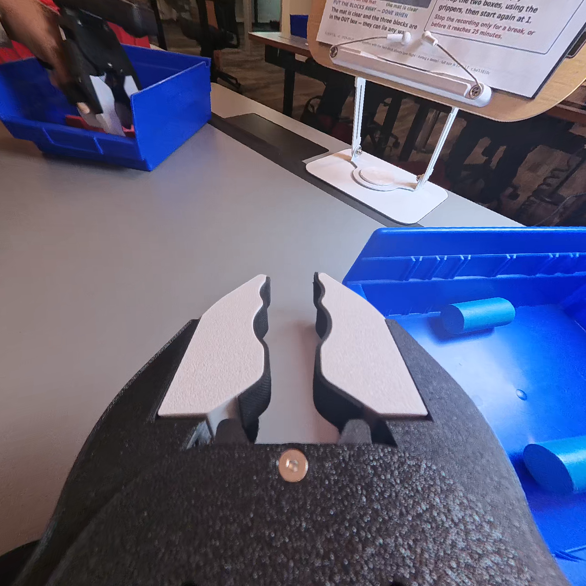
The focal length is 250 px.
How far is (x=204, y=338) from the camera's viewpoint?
0.282 ft

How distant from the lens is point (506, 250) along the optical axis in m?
0.217

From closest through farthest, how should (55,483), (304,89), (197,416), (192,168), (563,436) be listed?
(197,416) < (55,483) < (563,436) < (192,168) < (304,89)

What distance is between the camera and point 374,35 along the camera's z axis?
306mm

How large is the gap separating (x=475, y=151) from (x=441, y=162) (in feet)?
1.403

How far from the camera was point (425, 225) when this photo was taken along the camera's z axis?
37.7cm

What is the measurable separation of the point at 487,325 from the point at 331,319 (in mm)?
230

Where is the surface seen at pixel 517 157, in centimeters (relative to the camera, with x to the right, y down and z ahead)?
(131.5, -79.0, 143.9)

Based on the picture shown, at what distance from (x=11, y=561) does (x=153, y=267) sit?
0.223 m

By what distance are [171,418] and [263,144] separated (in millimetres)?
555

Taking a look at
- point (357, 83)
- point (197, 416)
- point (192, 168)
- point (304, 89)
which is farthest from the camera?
point (304, 89)

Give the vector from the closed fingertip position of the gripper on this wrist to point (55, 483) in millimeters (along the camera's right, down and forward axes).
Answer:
(-151, 129, 12)

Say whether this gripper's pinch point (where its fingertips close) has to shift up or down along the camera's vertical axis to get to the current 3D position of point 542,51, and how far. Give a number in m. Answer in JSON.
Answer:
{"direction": "up", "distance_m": 0.220}

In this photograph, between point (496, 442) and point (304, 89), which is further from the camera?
point (304, 89)

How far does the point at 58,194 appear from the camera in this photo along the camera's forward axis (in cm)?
33.9

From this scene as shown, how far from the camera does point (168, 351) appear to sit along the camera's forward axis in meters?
0.081

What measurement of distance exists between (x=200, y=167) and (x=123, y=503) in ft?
1.557

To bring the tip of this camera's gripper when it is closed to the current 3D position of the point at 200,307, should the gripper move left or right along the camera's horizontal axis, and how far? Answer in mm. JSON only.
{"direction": "left", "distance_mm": 93}

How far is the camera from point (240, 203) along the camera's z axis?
14.45 inches

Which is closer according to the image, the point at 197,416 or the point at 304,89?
the point at 197,416

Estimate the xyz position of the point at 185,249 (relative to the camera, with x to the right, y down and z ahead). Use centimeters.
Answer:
(-13.0, -5.3, 29.7)

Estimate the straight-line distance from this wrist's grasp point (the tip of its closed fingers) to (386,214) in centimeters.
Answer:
29.6

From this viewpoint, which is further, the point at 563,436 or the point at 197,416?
the point at 563,436

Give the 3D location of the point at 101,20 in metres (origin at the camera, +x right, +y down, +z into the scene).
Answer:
(-0.249, -0.354, 0.320)

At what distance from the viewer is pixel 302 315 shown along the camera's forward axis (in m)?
0.254

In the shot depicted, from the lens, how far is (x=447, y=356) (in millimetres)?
238

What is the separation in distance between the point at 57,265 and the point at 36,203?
137mm
